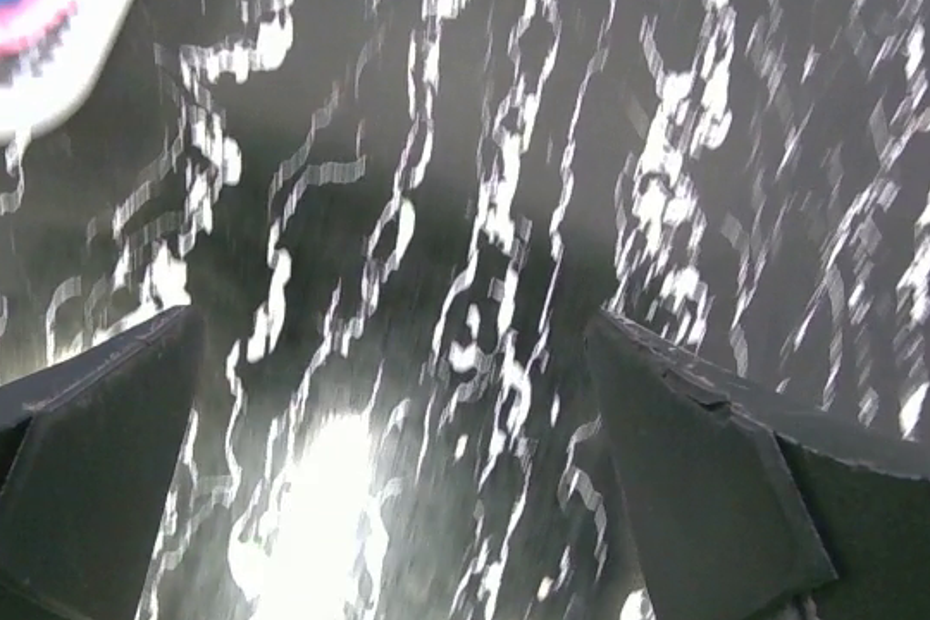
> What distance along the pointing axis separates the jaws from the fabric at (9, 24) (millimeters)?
201 millimeters
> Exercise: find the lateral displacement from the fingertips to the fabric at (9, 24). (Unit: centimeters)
left by 18.7 centimeters
